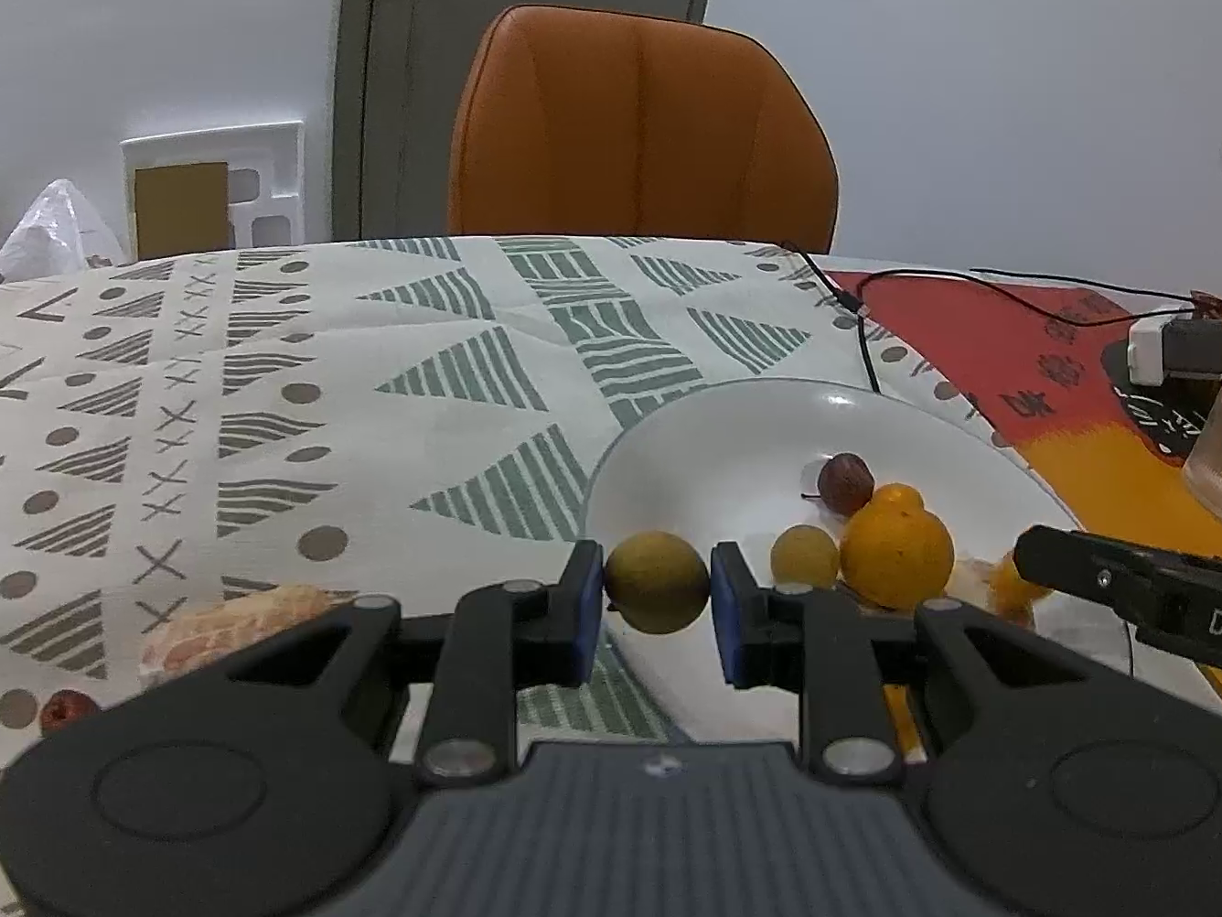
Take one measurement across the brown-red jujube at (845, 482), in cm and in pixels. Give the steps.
True size ≈ 2.4 cm
Edge pixels: (824, 504), (865, 463)
Size in pixels = sqrt((865 - 824)^2 + (504 - 463)^2) = 58 px
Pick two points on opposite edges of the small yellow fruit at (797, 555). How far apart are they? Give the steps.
True size ≈ 2.4 cm
Edge pixels: (769, 555), (839, 557)
Size in pixels = sqrt((839 - 769)^2 + (557 - 555)^2) = 70 px
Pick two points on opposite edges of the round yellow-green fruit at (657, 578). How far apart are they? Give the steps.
True size ≈ 2.2 cm
Edge pixels: (657, 531), (657, 634)
Size in pixels = 634 - 531 = 103 px
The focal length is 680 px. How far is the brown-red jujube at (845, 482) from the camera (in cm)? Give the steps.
Depth = focal length * true size / size in pixels = 680 * 2.4 / 58 = 28.1 cm
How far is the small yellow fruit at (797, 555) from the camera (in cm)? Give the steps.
Depth = focal length * true size / size in pixels = 680 * 2.4 / 70 = 23.3 cm
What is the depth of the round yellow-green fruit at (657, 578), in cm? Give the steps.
Depth = focal length * true size / size in pixels = 680 * 2.2 / 103 = 14.5 cm
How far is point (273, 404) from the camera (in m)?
0.263
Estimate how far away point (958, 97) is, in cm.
91.6
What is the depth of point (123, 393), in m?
0.247
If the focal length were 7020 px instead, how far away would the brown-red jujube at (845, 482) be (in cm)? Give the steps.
Depth = focal length * true size / size in pixels = 7020 * 2.4 / 58 = 290.5 cm
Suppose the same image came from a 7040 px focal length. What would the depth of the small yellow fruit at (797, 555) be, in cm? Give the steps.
Depth = focal length * true size / size in pixels = 7040 * 2.4 / 70 = 241.4 cm
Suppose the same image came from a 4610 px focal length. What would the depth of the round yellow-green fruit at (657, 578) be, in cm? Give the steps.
Depth = focal length * true size / size in pixels = 4610 * 2.2 / 103 = 98.5 cm
